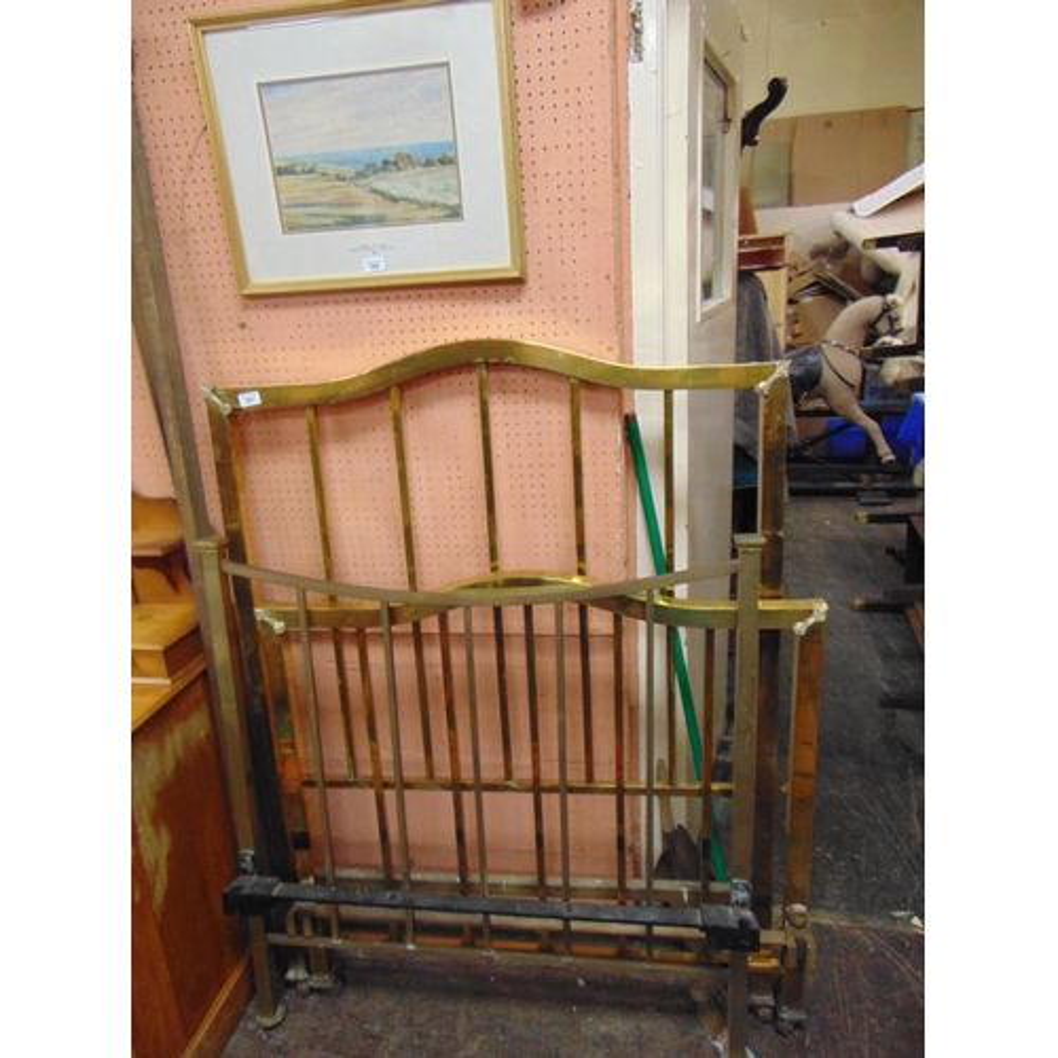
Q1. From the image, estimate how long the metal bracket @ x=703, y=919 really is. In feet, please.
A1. roughly 3.6 feet

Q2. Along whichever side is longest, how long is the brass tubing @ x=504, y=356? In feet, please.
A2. roughly 3.7 feet

